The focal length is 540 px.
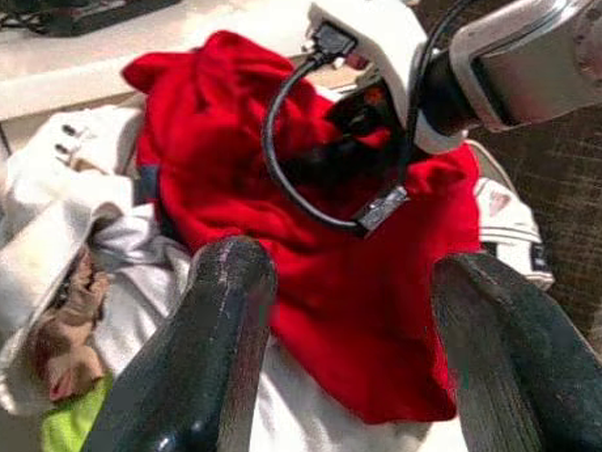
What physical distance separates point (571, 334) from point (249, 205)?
0.845 ft

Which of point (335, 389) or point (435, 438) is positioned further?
point (435, 438)

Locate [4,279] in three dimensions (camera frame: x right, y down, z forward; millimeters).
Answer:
(-151, 28, 269)

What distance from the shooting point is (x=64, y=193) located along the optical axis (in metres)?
0.291

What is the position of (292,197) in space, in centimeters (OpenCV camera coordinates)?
(-0.4, -1.3, 25.1)

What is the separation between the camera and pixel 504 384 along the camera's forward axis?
0.230ft

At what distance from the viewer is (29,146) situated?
0.364 m

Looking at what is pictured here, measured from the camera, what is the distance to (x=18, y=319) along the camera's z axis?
0.897 ft

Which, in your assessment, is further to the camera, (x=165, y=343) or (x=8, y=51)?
(x=8, y=51)

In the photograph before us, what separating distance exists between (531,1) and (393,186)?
0.109 metres

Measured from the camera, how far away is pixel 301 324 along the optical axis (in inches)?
10.64

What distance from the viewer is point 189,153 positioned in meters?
0.342

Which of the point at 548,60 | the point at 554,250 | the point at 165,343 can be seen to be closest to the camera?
the point at 165,343

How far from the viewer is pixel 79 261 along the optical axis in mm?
287

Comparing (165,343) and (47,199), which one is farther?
(47,199)

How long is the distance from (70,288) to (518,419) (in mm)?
260

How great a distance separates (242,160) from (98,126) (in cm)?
11.3

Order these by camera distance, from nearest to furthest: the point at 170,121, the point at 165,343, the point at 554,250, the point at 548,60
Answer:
the point at 165,343 → the point at 548,60 → the point at 170,121 → the point at 554,250

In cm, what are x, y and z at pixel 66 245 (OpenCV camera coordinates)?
(-12.5, 1.1, 28.1)

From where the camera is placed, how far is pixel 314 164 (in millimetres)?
332

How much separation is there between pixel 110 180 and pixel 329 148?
0.441 ft

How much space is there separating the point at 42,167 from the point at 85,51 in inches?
12.10

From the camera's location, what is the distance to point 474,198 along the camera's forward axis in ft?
1.082
